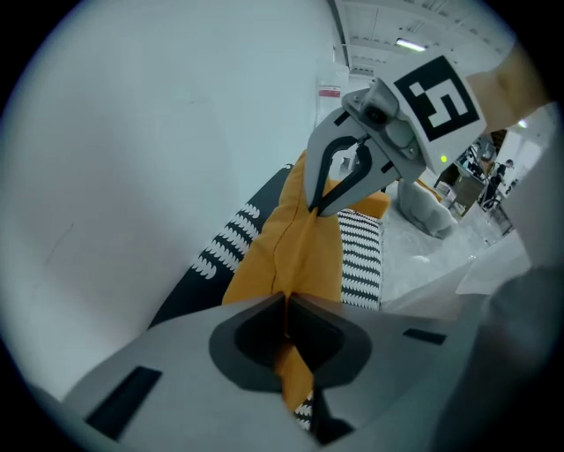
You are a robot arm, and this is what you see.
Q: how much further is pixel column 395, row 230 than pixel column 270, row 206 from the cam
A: about 52.9 cm
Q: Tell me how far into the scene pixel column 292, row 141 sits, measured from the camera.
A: about 71.8 cm
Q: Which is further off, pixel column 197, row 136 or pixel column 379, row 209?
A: pixel column 379, row 209
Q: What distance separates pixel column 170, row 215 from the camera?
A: about 24.9 cm
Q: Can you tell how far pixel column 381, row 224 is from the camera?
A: about 74.9 cm
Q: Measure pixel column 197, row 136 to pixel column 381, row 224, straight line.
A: about 100.1 cm
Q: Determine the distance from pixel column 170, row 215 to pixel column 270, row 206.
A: about 36.9 cm
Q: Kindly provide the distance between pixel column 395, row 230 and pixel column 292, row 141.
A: about 124.3 cm
